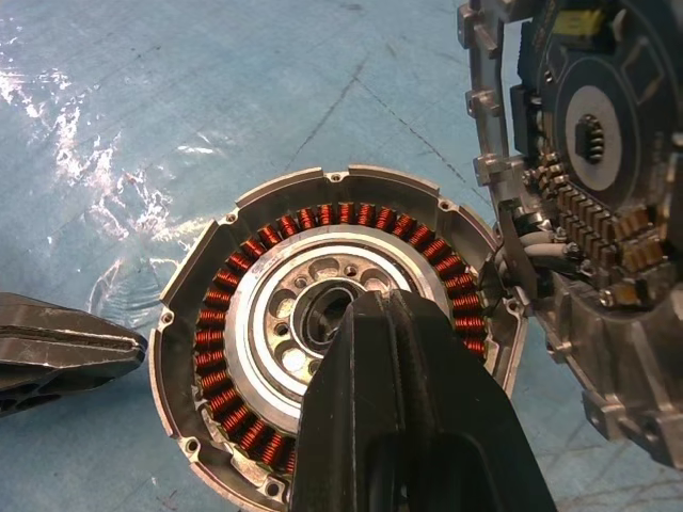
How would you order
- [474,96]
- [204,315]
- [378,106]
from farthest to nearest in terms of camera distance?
[378,106]
[204,315]
[474,96]

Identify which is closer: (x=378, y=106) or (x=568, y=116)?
(x=568, y=116)

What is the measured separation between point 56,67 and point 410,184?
225 mm

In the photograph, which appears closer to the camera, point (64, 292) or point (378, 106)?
point (64, 292)

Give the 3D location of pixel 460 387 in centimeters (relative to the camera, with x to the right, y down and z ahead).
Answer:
(1.8, 1.9, 6.3)

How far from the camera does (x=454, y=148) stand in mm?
180

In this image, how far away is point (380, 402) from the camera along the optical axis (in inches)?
2.39

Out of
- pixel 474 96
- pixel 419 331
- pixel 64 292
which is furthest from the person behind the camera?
pixel 64 292

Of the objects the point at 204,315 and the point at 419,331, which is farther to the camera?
the point at 204,315

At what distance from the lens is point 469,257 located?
0.12 metres

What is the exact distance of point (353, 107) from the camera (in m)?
0.20

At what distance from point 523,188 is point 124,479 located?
5.53 inches

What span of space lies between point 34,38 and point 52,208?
5.47 inches

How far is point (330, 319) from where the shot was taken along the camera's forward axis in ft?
0.39

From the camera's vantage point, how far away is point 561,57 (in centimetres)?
7.1

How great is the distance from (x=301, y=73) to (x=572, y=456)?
19.7 centimetres

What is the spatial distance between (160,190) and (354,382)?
153 millimetres

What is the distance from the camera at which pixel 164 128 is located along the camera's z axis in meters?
0.20

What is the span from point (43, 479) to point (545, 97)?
0.17 meters

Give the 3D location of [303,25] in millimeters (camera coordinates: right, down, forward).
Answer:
(-19, -131, 235)

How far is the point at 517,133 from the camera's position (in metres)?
0.09

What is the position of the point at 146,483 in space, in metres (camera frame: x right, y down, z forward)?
(-0.058, 0.069, 0.127)

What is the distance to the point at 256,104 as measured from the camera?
0.20 m
